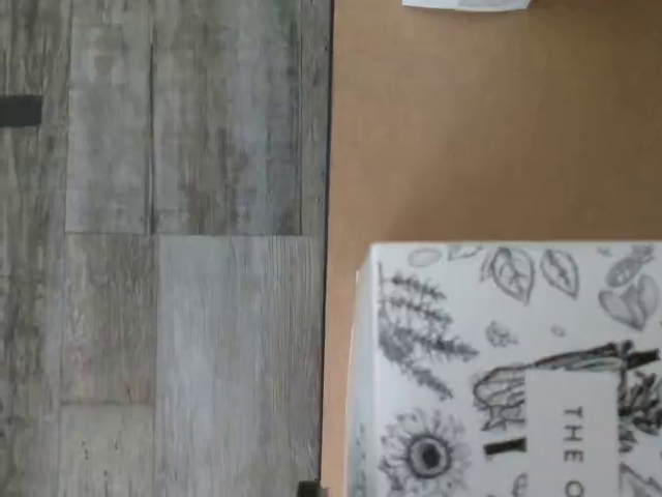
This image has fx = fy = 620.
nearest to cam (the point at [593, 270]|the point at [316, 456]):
point at [593, 270]
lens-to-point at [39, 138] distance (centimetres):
36
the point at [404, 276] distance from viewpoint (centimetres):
11
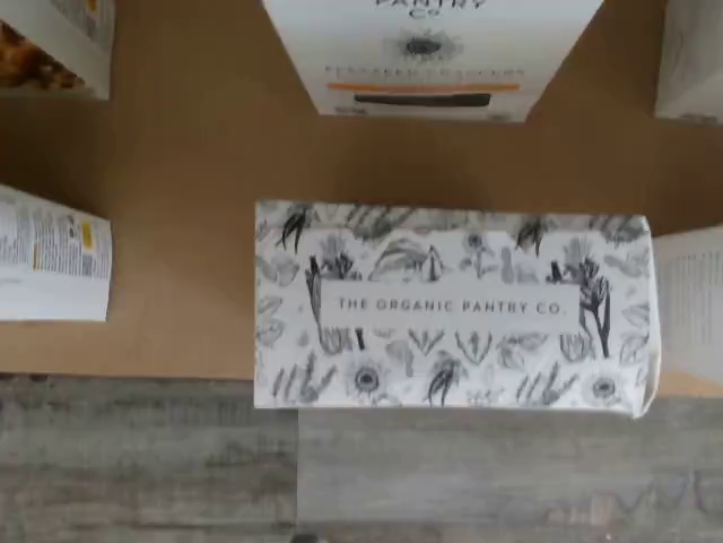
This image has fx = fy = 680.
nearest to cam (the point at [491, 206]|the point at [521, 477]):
point at [491, 206]
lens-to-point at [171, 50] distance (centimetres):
40
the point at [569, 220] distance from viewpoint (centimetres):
20
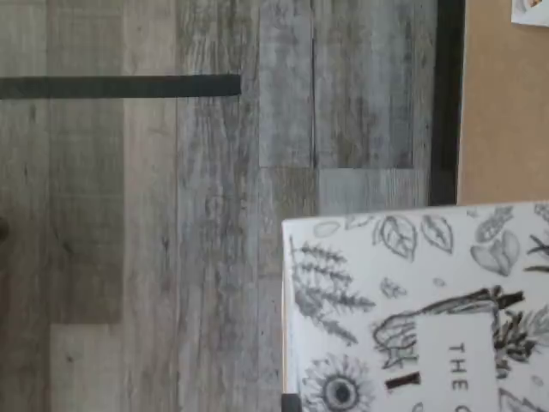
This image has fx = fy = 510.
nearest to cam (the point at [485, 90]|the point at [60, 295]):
point at [485, 90]
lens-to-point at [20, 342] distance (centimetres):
46
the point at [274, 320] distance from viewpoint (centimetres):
46
